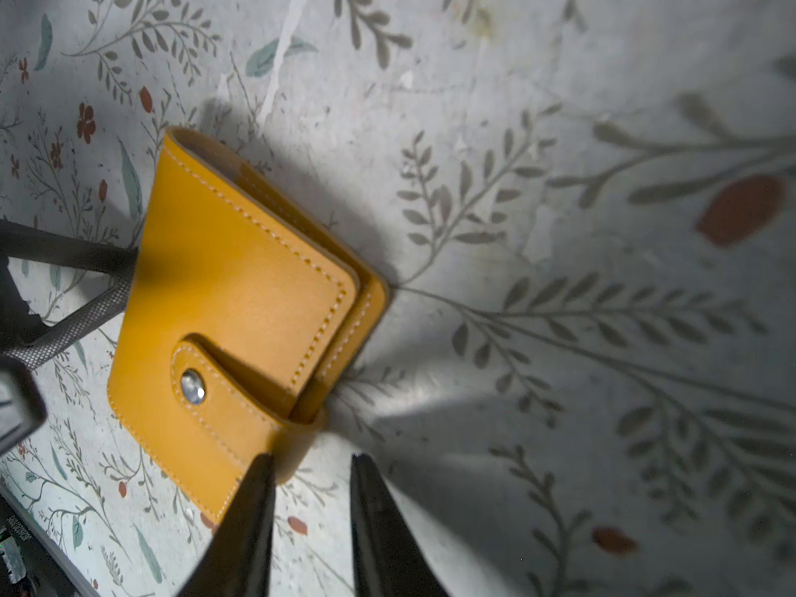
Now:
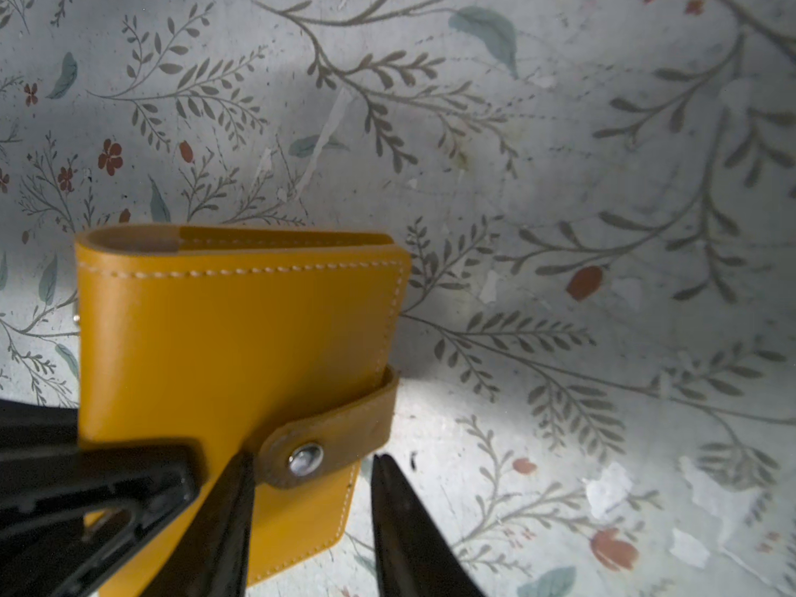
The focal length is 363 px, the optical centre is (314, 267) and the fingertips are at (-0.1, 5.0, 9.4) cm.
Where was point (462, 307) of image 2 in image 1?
[493, 272]
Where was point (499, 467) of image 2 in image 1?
[568, 536]
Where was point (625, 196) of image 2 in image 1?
out of view
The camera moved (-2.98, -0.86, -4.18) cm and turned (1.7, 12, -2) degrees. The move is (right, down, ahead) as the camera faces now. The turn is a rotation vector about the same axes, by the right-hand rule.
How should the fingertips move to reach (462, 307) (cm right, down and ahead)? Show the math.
Match in image 1: (493, 272)
Lens distortion: small
With the camera's turn undone = (493, 272) rotated by (-1.7, -12, 2) degrees = (406, 287)
Disparity in x = 406 − 462 = -56 px
Pixels from centre = 406 − 314 = 92 px
Depth = (focal length × move right − pixels from centre × move ahead) / disparity = (363 × (-2.98) − 92 × (-4.18)) / (-56) = (-1081.74 − (-384.56)) / (-56) = -697.18 / (-56) = 12.4 cm
Right of the camera = (x − centre x) × depth / focal length = (462 − 314) × 12.4 / 363 = 5.1 cm
Down from the camera = (y − centre y) × depth / focal length = (307 − 267) × 12.4 / 363 = 1.4 cm
From the fingertips = (right, down, depth) − fingertips = (5.1, 1.4, 12.4) − (-0.1, 5.0, 9.4) = (5.2, -3.6, 3.0) cm
Between the fingers? no
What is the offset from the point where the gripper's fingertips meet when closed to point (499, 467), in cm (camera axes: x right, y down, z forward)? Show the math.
Match in image 1: (568, 536)
Lens distortion: small
With the camera's turn undone = (568, 536) rotated by (-1.7, -12, 2) degrees = (463, 529)
Disparity in y = 529 − 467 = 62 px
Pixels from centre = 529 − 267 = 262 px
Depth = (focal length × move down − pixels from centre × move ahead) / disparity = (363 × (-0.86) − 262 × (-4.18)) / 62 = (-312.18 − (-1095.16)) / 62 = 782.98 / 62 = 12.6 cm
Right of the camera ≈ 6.4 cm
Down from the camera ≈ 6.5 cm
From the fingertips = (right, down, depth) − fingertips = (6.4, 6.5, 12.6) − (-0.1, 5.0, 9.4) = (6.5, 1.5, 3.2) cm
Between the fingers? no
